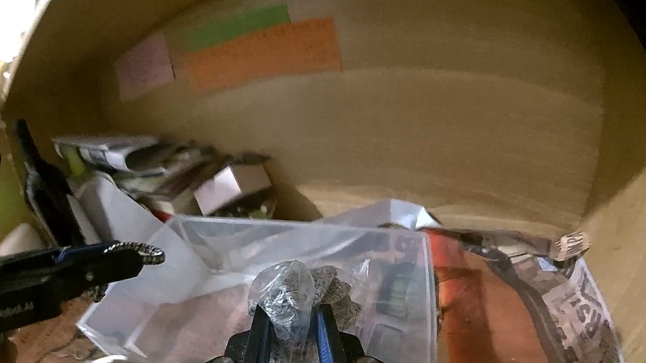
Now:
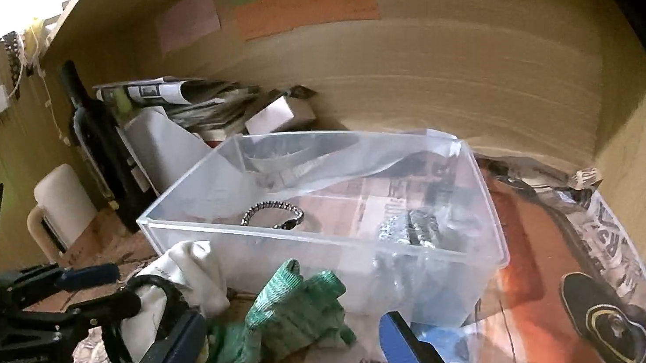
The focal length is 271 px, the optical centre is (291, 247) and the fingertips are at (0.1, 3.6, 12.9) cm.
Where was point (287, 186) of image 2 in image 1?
[234, 269]
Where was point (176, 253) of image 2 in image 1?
out of view
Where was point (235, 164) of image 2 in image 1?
[183, 241]
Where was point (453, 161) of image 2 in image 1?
[417, 235]
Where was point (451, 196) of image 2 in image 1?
[409, 285]
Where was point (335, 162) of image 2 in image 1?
[285, 243]
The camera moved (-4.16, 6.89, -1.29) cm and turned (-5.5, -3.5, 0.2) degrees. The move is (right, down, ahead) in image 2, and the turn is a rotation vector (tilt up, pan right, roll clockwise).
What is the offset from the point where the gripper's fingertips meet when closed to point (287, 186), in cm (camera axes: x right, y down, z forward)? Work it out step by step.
Match in image 1: (234, 269)
Lens distortion: small
Without the rotation = (234, 269) rotated by (5.5, 3.5, -0.2) degrees = (251, 243)
Parallax in y = 243 - 186 = 57 px
Pixels from centre = 243 - 247 = -4 px
Depth = (focal length · move down - pixels from centre · move ahead) / parallax = (271 · 6.89 - (-4) · (-1.29)) / 57 = (1867.19 - 5.16) / 57 = 1862.03 / 57 = 32.7 cm
Right of the camera = (x - centre x) · depth / focal length = (287 - 291) · 32.7 / 271 = -0.5 cm
Down from the camera = (y - centre y) · depth / focal length = (186 - 247) · 32.7 / 271 = -7.4 cm
From the fingertips = (right, down, depth) - fingertips = (-0.5, -7.4, 32.7) - (0.1, 3.6, 12.9) = (-0.6, -11.0, 19.8) cm
Would closing now pinch that exact spot? no
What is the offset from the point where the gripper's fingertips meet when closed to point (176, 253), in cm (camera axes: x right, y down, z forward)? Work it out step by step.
Match in image 1: out of view, so can't triangulate
Estimated depth ≈ 17.2 cm
Right of the camera ≈ -7.8 cm
Down from the camera ≈ 0.5 cm
From the fingertips = (right, down, depth) - fingertips = (-7.8, 0.5, 17.2) - (0.1, 3.6, 12.9) = (-7.9, -3.1, 4.3) cm
Would closing now pinch that exact spot? no
